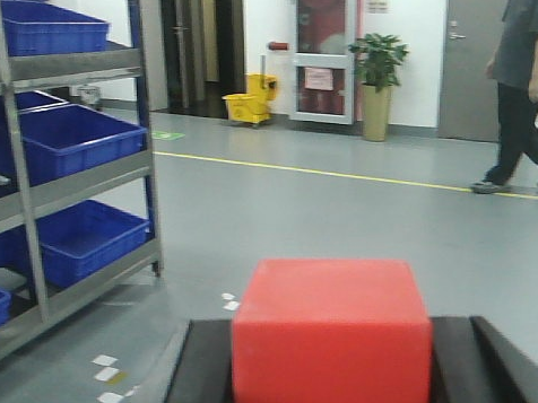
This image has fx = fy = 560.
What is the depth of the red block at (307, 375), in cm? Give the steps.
Physical size ~ 3.2 cm
Opposite edges: (233, 375), (428, 375)
Apparent size = 428 - 233 = 195 px
Distance = focal length * physical size / apparent size = 560 * 3.2 / 195 = 9.2 cm
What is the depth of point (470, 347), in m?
0.097
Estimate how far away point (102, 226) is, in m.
2.355
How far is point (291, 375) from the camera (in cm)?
9.3
